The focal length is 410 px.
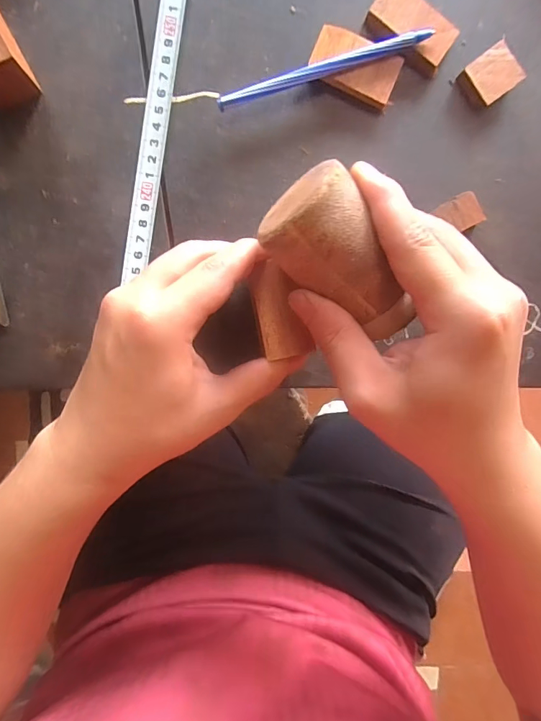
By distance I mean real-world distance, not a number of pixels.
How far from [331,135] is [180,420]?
20.5 centimetres

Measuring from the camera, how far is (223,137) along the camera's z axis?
26.1 centimetres

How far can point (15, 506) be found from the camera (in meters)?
0.203

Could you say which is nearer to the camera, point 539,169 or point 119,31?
point 119,31

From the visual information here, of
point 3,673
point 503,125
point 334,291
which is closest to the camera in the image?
point 334,291

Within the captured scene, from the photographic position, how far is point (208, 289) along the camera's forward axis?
19.2 centimetres

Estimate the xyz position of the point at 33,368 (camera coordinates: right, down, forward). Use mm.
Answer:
(-152, 5, 265)

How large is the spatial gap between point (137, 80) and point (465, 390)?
26.0cm

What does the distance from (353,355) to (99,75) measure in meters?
0.231

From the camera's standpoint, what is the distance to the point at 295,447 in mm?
545

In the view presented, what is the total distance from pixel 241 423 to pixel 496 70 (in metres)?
0.434

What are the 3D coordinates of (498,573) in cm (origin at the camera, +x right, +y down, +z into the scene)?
(12.2, 11.4, 22.1)

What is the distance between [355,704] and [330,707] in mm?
20

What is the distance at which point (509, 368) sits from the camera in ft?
0.547

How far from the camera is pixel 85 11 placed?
248 mm

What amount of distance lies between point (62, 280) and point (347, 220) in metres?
0.186

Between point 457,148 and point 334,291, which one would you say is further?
point 457,148

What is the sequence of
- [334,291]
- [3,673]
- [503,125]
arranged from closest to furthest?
1. [334,291]
2. [3,673]
3. [503,125]

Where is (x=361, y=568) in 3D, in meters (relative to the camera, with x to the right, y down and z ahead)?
(0.093, 0.212, 0.419)

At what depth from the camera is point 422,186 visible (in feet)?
0.899

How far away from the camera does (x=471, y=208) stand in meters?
0.266

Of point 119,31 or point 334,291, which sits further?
point 119,31

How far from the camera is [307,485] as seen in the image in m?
0.450
